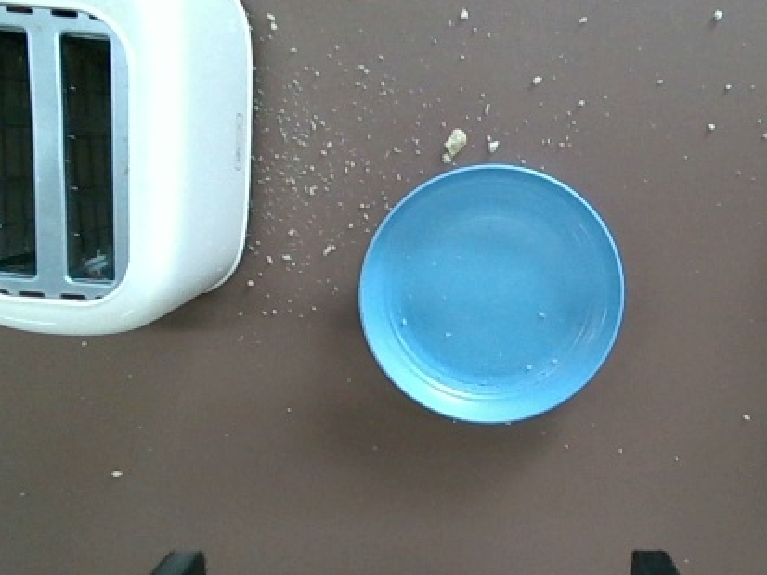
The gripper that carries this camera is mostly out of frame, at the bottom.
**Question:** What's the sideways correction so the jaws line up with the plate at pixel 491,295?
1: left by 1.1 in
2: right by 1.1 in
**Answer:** 2

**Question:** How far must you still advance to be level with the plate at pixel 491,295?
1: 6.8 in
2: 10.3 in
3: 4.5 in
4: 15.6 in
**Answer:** 4

